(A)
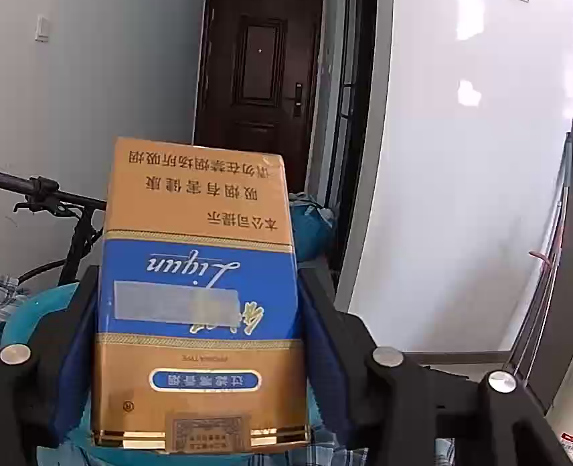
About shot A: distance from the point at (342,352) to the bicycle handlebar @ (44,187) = 85.7 cm
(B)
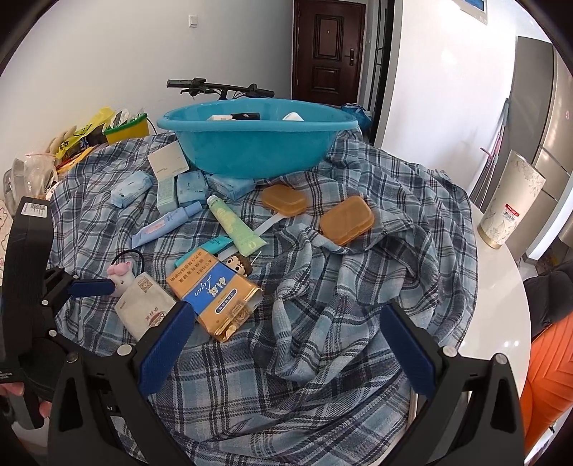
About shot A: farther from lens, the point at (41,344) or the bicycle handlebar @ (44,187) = the bicycle handlebar @ (44,187)
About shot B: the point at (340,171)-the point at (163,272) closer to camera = the point at (163,272)
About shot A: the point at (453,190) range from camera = 160.7 cm
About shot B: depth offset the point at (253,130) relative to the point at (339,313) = 3.2 cm
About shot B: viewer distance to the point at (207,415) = 12.8 cm
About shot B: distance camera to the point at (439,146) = 123.7 cm
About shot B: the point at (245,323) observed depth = 19.1 cm
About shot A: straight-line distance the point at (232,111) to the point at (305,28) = 115.2 cm
